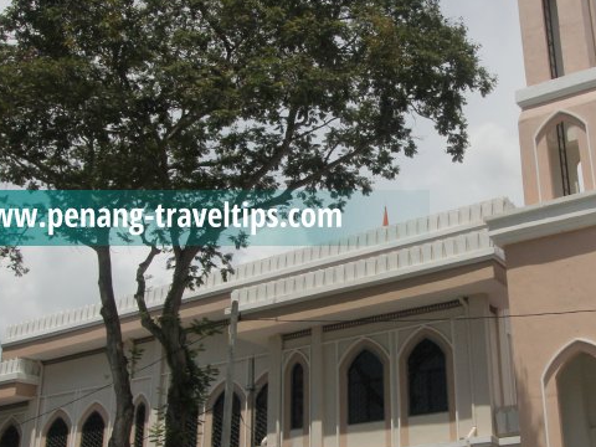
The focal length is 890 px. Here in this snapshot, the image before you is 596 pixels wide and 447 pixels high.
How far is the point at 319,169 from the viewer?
16.3 m

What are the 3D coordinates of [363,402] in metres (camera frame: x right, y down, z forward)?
(1.31, 3.56, 17.38)

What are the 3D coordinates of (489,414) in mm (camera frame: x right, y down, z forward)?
(3410, 3384, 15330)

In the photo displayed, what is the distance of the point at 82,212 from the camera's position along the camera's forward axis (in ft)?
52.3

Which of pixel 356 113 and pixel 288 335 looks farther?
pixel 288 335

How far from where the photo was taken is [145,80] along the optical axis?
1530 cm

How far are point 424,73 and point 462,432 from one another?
21.2ft

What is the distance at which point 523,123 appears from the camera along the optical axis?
16043 mm

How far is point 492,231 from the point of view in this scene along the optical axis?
1496cm

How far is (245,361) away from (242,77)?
24.1 ft

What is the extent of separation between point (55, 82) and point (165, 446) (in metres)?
6.24

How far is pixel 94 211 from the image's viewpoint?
51.9ft

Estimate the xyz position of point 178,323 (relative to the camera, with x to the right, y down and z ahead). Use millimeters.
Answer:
(-2027, 1730, 15521)

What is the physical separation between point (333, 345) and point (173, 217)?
4462 millimetres

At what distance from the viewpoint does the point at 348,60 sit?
1545 centimetres

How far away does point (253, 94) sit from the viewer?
14.4m

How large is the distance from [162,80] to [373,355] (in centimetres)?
674

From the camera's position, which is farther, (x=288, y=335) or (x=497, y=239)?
(x=288, y=335)

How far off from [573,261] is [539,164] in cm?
226

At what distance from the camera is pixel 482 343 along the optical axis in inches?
625
